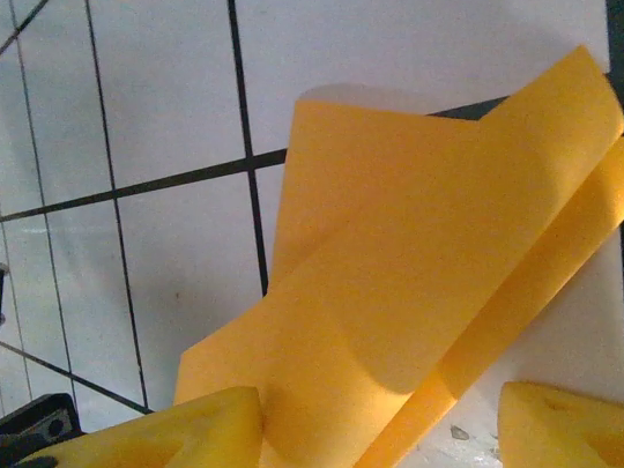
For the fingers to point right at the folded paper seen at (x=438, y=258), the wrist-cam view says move up.
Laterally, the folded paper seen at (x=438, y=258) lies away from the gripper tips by 10 mm to the right.
